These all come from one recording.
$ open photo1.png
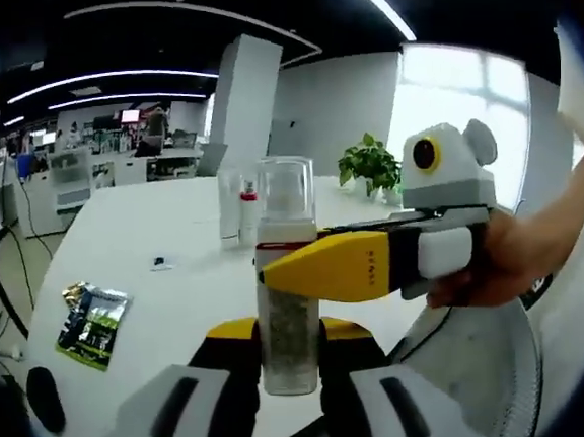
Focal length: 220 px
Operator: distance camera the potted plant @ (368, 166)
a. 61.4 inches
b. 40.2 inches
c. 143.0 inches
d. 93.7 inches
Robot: b. 40.2 inches
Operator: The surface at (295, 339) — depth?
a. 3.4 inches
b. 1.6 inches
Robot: a. 3.4 inches
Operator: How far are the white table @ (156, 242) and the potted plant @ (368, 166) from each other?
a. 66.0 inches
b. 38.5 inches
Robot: b. 38.5 inches
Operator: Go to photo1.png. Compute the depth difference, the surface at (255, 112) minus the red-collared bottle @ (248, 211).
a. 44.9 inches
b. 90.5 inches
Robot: b. 90.5 inches
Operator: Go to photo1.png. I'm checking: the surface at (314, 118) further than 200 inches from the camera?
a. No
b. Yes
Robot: a. No
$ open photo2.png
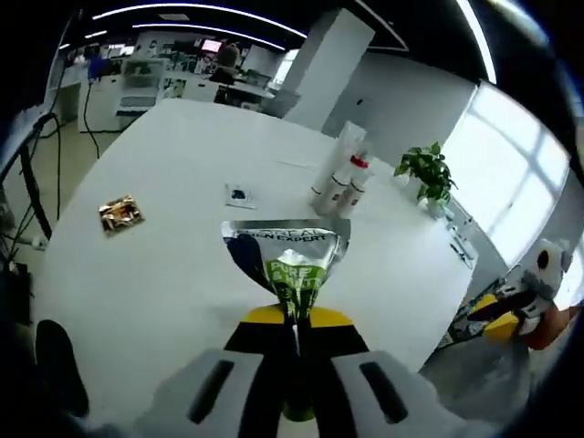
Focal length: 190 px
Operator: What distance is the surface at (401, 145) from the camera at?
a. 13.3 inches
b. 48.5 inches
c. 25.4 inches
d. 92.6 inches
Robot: d. 92.6 inches
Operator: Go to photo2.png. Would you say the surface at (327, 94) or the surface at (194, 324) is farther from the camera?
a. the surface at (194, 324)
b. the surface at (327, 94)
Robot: b. the surface at (327, 94)
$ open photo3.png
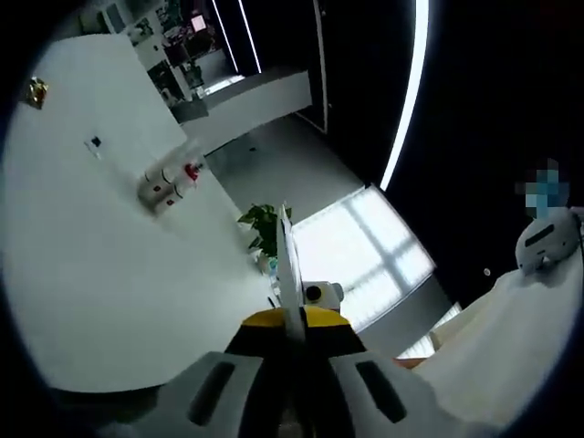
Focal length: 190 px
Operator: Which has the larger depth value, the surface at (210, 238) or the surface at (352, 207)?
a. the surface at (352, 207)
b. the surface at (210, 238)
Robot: a. the surface at (352, 207)
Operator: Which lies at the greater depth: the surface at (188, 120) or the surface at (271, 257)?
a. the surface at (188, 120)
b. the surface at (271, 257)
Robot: a. the surface at (188, 120)
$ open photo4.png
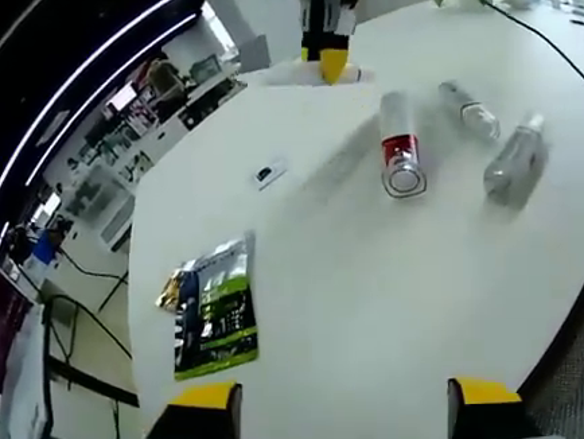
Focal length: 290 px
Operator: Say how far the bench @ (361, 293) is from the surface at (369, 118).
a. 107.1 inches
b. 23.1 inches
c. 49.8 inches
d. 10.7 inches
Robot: d. 10.7 inches
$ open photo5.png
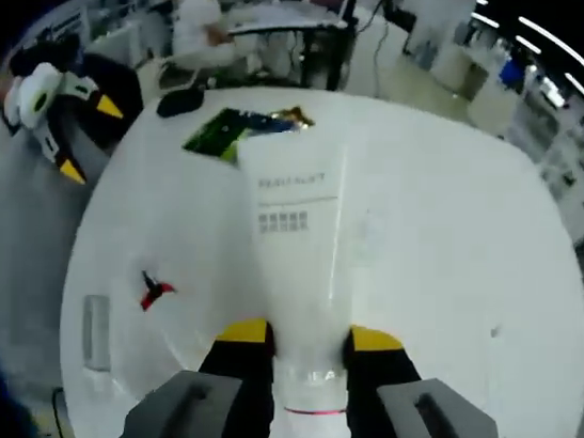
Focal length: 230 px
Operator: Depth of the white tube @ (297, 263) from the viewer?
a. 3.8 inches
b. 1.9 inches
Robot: a. 3.8 inches
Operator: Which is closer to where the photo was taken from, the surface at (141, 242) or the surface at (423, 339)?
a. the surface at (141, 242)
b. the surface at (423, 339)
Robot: b. the surface at (423, 339)
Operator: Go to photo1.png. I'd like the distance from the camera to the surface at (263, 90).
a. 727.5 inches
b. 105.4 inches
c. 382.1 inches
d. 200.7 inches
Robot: b. 105.4 inches
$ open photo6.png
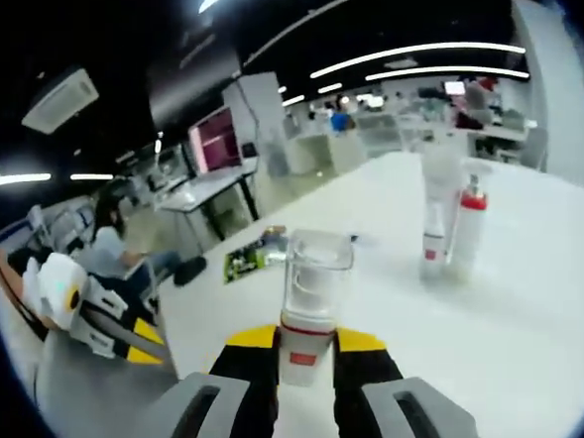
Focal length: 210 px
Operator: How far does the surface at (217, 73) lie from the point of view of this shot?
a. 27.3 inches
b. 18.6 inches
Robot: b. 18.6 inches
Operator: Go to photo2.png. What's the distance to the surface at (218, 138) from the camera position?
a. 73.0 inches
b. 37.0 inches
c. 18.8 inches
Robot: c. 18.8 inches
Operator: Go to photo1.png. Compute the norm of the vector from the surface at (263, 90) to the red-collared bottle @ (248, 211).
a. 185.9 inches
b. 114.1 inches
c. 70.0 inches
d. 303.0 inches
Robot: b. 114.1 inches
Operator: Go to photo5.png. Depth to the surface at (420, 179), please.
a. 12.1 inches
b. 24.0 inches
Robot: a. 12.1 inches
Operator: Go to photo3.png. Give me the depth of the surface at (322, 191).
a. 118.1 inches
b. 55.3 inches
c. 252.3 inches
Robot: a. 118.1 inches
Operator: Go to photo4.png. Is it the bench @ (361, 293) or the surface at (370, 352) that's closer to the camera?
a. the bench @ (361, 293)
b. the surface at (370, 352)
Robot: b. the surface at (370, 352)
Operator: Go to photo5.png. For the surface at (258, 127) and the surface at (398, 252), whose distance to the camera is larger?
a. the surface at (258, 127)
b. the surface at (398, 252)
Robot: a. the surface at (258, 127)
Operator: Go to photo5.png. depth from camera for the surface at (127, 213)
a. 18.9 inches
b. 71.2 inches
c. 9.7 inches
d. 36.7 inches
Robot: c. 9.7 inches
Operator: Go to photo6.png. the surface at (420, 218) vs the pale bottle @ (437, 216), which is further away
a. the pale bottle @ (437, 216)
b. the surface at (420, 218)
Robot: b. the surface at (420, 218)
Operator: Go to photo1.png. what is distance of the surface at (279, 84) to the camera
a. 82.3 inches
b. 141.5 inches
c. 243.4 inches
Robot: b. 141.5 inches
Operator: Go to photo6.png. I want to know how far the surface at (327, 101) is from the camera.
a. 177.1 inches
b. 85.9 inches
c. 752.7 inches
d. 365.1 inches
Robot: a. 177.1 inches
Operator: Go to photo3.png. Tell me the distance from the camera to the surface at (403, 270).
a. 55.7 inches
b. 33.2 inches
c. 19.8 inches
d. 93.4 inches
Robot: d. 93.4 inches
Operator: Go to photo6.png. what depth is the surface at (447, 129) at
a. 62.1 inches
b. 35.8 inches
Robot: a. 62.1 inches
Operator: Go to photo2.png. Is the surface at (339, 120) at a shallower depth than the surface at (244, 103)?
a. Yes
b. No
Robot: b. No
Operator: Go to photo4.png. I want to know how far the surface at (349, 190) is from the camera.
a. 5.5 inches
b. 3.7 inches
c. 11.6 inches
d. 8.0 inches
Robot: c. 11.6 inches
